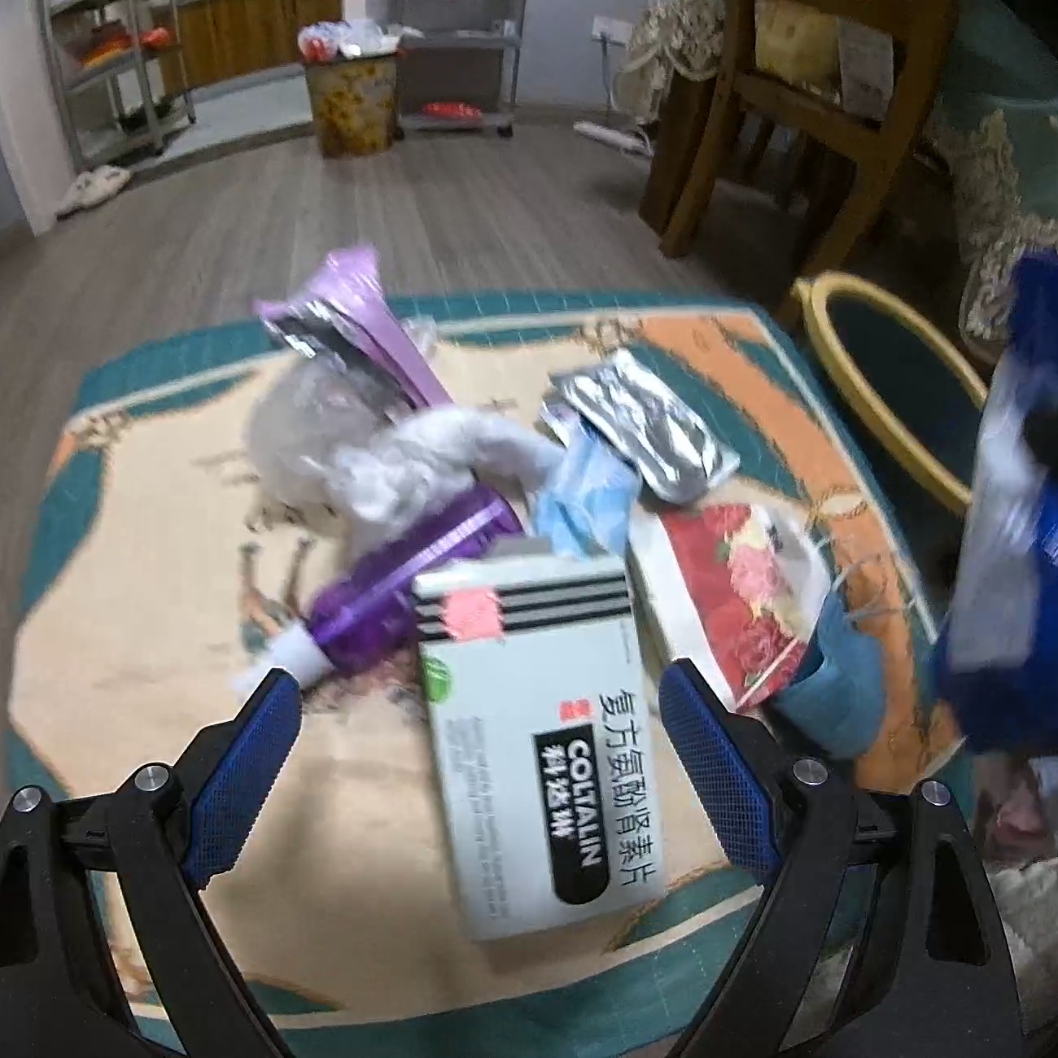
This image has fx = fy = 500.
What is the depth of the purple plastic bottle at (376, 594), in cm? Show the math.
True span: about 3.3 cm
Opposite edges: (353, 566), (409, 636)
Apparent span = sqrt((409 - 353)^2 + (636 - 566)^2) = 90 px
Depth = focal length * true span / apparent span = 500 * 3.3 / 90 = 18.3 cm
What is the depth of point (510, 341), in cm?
27.5
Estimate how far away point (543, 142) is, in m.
1.048
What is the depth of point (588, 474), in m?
0.202
